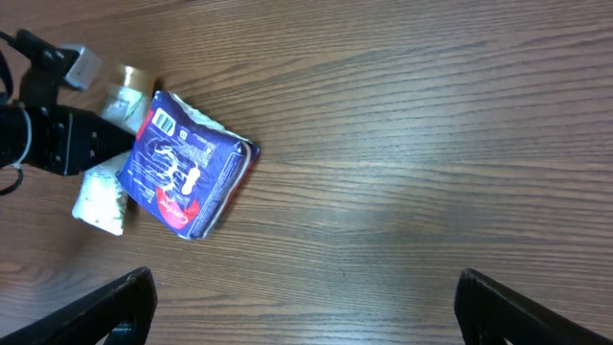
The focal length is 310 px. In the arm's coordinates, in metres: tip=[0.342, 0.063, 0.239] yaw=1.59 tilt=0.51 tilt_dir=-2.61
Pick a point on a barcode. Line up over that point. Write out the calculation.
Barcode: pixel (165, 123)
Spot straight below the gripper: (366, 206)
Error right in the picture: about -0.214 m
Error up in the picture: about 0.089 m
Picture right, in the arm's axes = (cos(yaw), sin(yaw)) = (cos(1.59), sin(1.59)) = (-0.019, 1.000)
Picture up, in the arm's axes = (-sin(yaw), cos(yaw)) = (-1.000, -0.019)
Move = error right * picture right + error up * picture up = -0.214 * (-0.019, 1.000) + 0.089 * (-1.000, -0.019) = (-0.085, -0.216) m
New position = tip + move = (0.342, 0.063) + (-0.085, -0.216) = (0.257, -0.153) m
Distance to move = sqrt((-0.085)^2 + (-0.216)^2) = 0.232 m
Lined up to begin with (within 0.02 m)? 0.232 >= 0.02, so no
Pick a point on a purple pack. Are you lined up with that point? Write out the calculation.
Purple pack: pixel (184, 171)
Spot straight below the gripper: (366, 206)
Error right in the picture: about -0.189 m
Error up in the picture: about 0.037 m
Picture right, in the arm's axes = (cos(yaw), sin(yaw)) = (cos(1.59), sin(1.59)) = (-0.019, 1.000)
Picture up, in the arm's axes = (-sin(yaw), cos(yaw)) = (-1.000, -0.019)
Move = error right * picture right + error up * picture up = -0.189 * (-0.019, 1.000) + 0.037 * (-1.000, -0.019) = (-0.033, -0.190) m
New position = tip + move = (0.342, 0.063) + (-0.033, -0.190) = (0.309, -0.127) m
Distance to move = sqrt((-0.033)^2 + (-0.190)^2) = 0.193 m
Lined up (within 0.02 m)? 0.193 >= 0.02, so no
